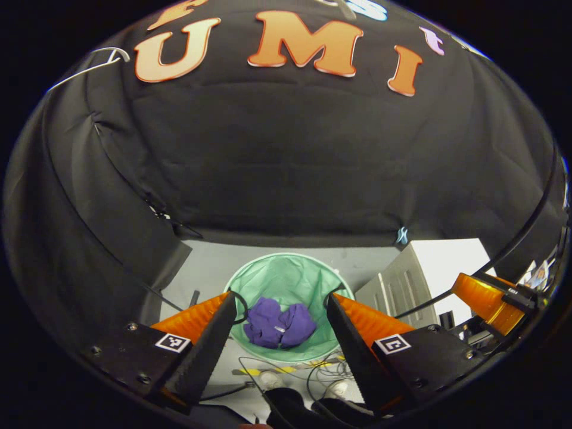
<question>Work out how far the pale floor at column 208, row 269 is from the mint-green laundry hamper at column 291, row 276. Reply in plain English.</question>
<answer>Roughly 0.515 meters in a straight line.</answer>
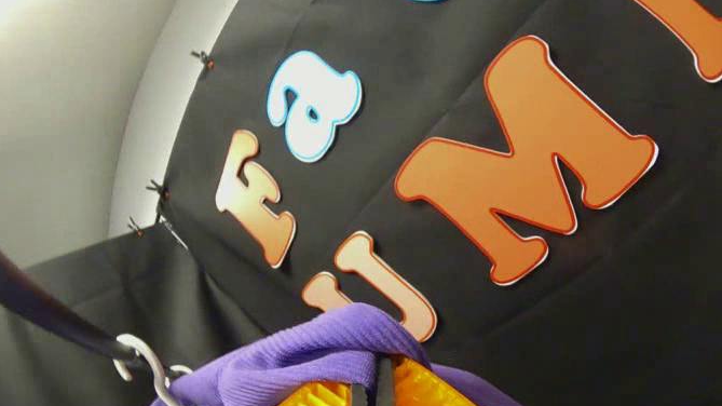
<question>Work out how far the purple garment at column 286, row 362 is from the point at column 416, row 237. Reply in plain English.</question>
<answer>Roughly 0.514 meters in a straight line.</answer>
